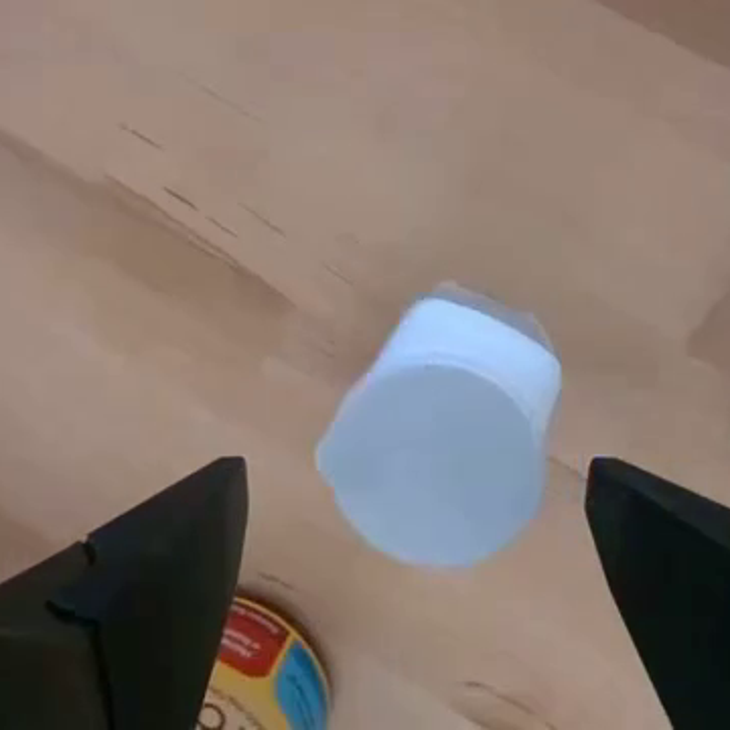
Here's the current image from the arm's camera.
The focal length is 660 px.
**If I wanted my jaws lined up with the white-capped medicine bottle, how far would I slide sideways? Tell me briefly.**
0.3 cm to the right, more or less.

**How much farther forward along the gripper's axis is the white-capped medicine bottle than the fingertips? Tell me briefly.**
0.7 cm along the approach axis.

